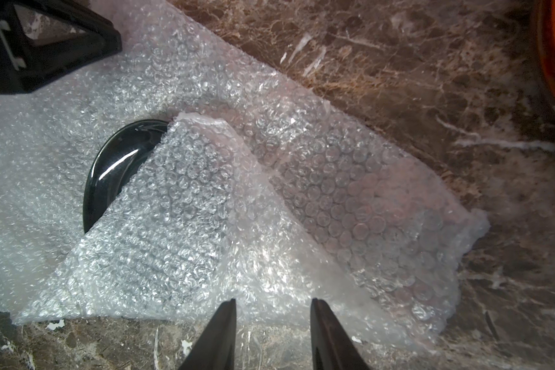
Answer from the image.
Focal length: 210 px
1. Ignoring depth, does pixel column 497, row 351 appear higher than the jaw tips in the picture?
No.
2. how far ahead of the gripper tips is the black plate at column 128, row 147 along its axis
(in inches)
Roughly 4.6 in.
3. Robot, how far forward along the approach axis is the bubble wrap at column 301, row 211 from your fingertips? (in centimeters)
Around 7.3 cm to go.
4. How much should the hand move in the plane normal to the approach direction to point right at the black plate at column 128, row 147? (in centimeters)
The gripper should go 12.5 cm to the left and 3.9 cm up.
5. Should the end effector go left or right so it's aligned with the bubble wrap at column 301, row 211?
Right for the bubble wrap at column 301, row 211.
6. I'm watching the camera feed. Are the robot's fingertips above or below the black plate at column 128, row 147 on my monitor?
In the picture, the robot's fingertips are below the black plate at column 128, row 147.
